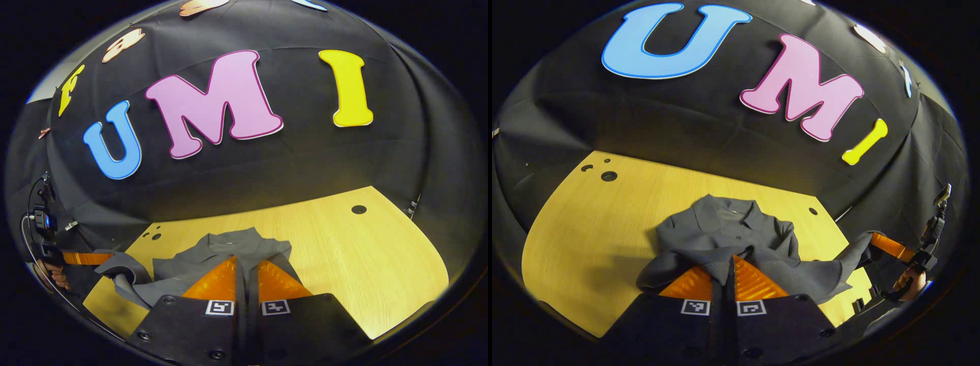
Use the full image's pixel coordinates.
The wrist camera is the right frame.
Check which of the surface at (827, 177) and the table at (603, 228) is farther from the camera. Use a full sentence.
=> Of the two, the surface at (827, 177) and the table at (603, 228), the farther is the surface at (827, 177).
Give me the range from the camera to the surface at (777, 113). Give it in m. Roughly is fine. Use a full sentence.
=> The distance between the lens and the surface at (777, 113) is 0.41 m.
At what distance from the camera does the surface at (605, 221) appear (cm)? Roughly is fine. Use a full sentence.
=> The surface at (605, 221) has a depth from the camera of 27 cm.
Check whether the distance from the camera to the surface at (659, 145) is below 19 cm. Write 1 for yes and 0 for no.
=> 0
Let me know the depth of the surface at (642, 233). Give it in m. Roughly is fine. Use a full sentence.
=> The depth of the surface at (642, 233) is 0.30 m.
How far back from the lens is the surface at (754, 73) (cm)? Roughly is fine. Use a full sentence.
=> The surface at (754, 73) lies at roughly 31 cm from the camera.
